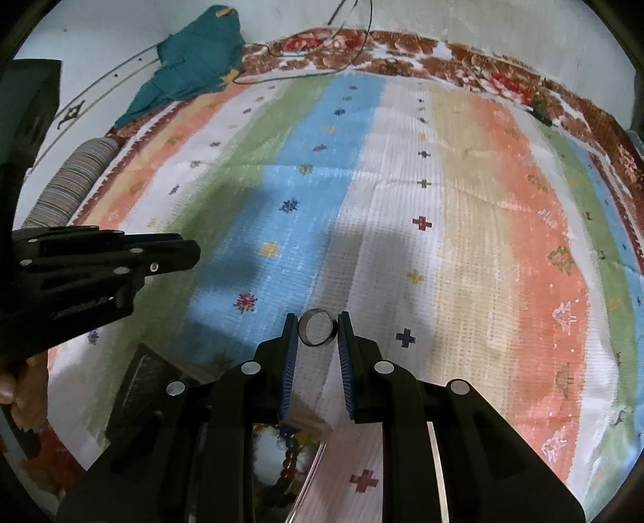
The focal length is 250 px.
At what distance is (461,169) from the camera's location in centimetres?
26.7

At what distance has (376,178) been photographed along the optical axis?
270 mm

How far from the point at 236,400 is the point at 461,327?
0.184 metres

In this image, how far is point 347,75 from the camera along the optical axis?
47.0 cm

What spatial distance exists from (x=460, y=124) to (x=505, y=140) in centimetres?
8.9

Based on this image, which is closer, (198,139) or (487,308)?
(487,308)

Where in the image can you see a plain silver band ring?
(317, 327)

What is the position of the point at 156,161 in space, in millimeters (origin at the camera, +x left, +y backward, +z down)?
(319, -371, -197)

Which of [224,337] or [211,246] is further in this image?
[211,246]

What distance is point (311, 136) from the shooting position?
33.6 cm

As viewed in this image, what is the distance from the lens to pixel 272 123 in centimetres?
37.1

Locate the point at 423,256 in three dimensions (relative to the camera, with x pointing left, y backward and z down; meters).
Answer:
(-0.094, -0.214, -0.006)

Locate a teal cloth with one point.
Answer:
[193, 60]

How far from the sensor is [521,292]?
18.4 centimetres

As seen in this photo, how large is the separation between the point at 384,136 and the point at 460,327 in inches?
10.75

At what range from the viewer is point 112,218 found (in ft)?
1.008

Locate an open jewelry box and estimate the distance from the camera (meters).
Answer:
(281, 454), 0.142 meters

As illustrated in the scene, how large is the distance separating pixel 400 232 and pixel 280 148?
8.48 inches

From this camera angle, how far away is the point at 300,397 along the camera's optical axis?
17.0 cm

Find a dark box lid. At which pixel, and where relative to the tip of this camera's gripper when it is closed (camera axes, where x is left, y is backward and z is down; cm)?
[141,381], offset (12.5, 0.8, 4.5)

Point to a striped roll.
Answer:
[72,181]

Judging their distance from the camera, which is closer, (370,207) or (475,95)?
(370,207)
